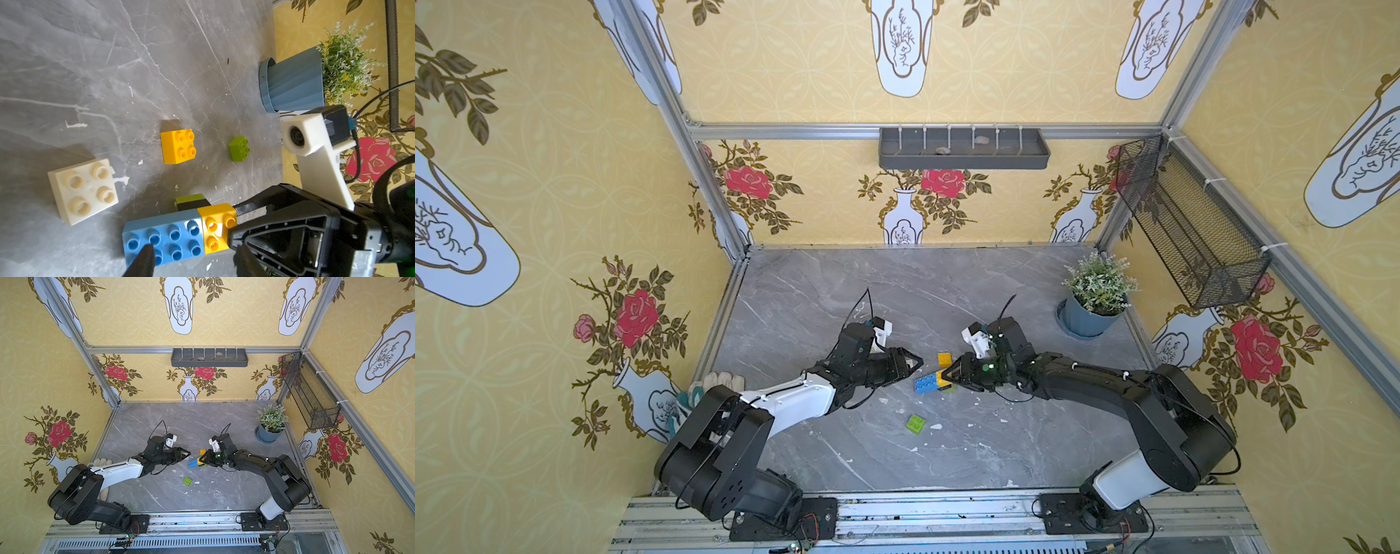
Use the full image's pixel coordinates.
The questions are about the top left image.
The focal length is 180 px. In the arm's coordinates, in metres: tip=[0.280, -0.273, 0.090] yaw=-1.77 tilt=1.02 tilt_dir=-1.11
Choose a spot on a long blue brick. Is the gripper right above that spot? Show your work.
Long blue brick: at (165, 238)
Going straight down, the gripper lands at: (134, 233)
Offset right in the picture ≈ 0.020 m
Offset up in the picture ≈ -0.006 m
Picture right, in the arm's axes = (cos(yaw), sin(yaw)) = (cos(-1.77), sin(-1.77)) = (-0.198, -0.980)
Picture up, in the arm's axes = (-sin(yaw), cos(yaw)) = (0.980, -0.198)
Move = offset right · picture right + offset up · picture up = 0.020 · (-0.198, -0.980) + (-0.006) · (0.980, -0.198) = (-0.010, -0.018) m
New position = tip + move = (0.280, -0.273) + (-0.010, -0.018) = (0.270, -0.291) m
Distance to move = √((-0.010)² + (-0.018)²) = 0.021 m
Lined up (within 0.02 m)? 0.021 ≥ 0.02, so no
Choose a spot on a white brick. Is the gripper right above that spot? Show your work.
White brick: at (83, 192)
Going straight down, the gripper lands at: (134, 233)
Offset right in the picture ≈ -0.030 m
Offset up in the picture ≈ 0.030 m
Picture right, in the arm's axes = (cos(yaw), sin(yaw)) = (cos(-1.77), sin(-1.77)) = (-0.198, -0.980)
Picture up, in the arm's axes = (-sin(yaw), cos(yaw)) = (0.980, -0.198)
Move = offset right · picture right + offset up · picture up = -0.030 · (-0.198, -0.980) + 0.030 · (0.980, -0.198) = (0.035, 0.023) m
New position = tip + move = (0.280, -0.273) + (0.035, 0.023) = (0.315, -0.250) m
Distance to move = √(0.035² + 0.023²) = 0.042 m
Lined up (within 0.02 m)? 0.042 ≥ 0.02, so no
